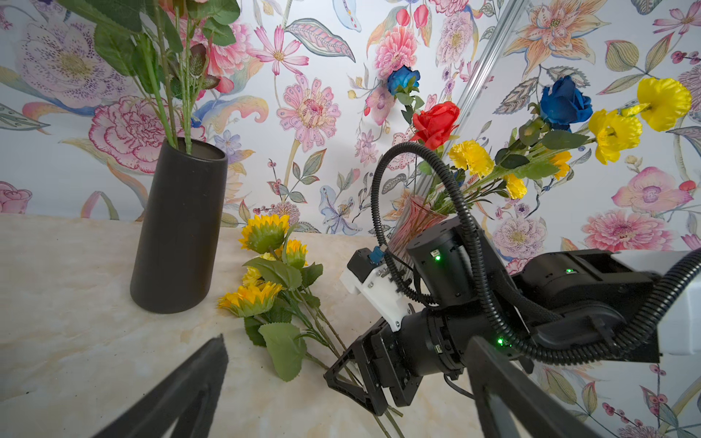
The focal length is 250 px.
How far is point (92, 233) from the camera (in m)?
0.400
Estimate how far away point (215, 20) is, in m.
0.290
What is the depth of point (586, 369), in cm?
53.6
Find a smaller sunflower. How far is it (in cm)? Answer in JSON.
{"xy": [264, 231], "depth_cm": 43.2}
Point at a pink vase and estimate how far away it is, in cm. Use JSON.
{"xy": [422, 218], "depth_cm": 55.8}
